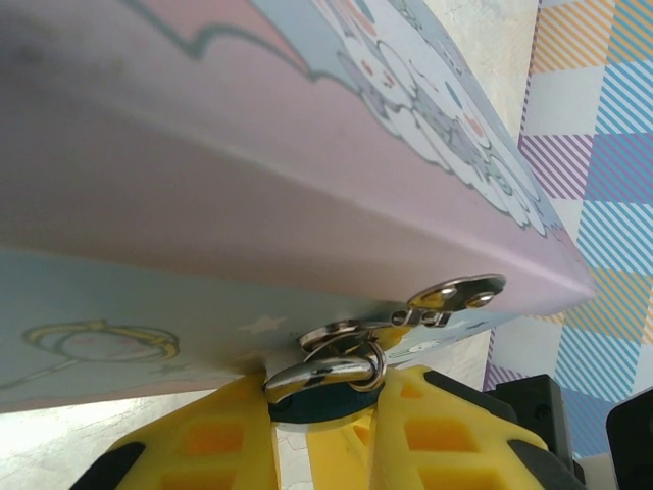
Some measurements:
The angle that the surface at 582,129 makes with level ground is 88°.
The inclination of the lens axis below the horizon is 39°.
